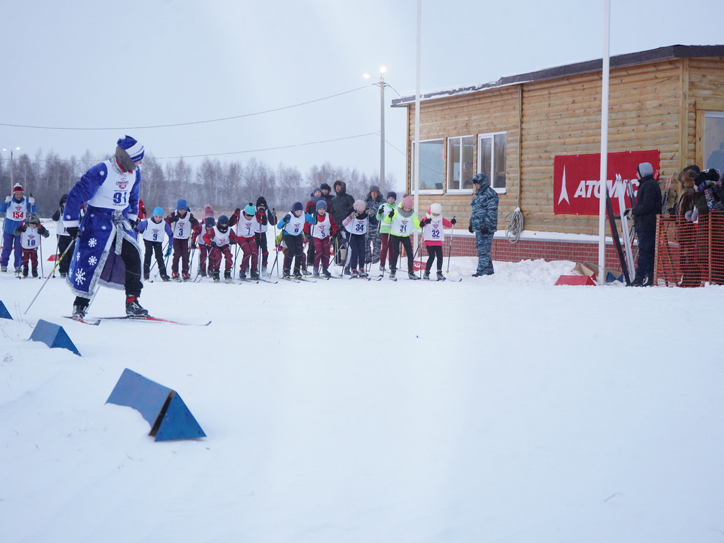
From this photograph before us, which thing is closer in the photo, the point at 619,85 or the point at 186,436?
the point at 186,436

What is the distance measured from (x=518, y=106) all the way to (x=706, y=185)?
6.19 metres

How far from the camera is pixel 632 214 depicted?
479 inches

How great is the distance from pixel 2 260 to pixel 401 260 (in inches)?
325

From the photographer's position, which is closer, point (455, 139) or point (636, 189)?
point (636, 189)

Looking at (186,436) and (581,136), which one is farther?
(581,136)

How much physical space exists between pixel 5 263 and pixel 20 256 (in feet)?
1.25

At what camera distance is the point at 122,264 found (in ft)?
23.5

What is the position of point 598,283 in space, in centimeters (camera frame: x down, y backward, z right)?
(20, -1228, 397)

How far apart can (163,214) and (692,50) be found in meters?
9.93

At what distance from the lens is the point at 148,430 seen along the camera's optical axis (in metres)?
3.40

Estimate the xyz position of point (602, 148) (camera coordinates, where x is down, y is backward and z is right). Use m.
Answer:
(-2.06, -12.29, 4.04)

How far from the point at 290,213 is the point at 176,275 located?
2.50m

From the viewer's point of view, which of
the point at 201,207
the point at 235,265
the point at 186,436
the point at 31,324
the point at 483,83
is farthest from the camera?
the point at 201,207

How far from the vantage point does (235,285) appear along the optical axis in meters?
12.5

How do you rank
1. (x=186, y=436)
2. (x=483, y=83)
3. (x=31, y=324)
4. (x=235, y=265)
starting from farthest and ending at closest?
1. (x=483, y=83)
2. (x=235, y=265)
3. (x=31, y=324)
4. (x=186, y=436)

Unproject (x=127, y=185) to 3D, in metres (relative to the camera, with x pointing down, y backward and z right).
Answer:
(-0.86, -7.26, -2.34)

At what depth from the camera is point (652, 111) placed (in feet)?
43.8

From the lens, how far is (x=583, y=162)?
573 inches

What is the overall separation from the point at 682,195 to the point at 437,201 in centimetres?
789

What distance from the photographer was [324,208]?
13.9 metres

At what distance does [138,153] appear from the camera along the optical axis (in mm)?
7246

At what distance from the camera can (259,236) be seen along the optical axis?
14.1 meters
